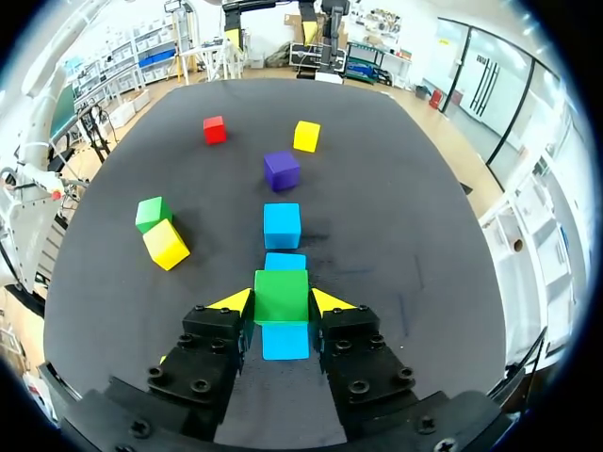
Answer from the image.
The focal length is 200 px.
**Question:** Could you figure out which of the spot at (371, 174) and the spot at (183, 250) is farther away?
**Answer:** spot at (371, 174)

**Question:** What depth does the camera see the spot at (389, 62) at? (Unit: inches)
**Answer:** 112.9

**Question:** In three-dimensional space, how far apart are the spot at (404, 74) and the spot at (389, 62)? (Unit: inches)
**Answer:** 17.8

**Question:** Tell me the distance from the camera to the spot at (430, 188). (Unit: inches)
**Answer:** 9.7

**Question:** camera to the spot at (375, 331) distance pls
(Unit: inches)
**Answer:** 2.6

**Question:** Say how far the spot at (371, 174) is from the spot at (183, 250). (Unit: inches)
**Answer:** 9.5

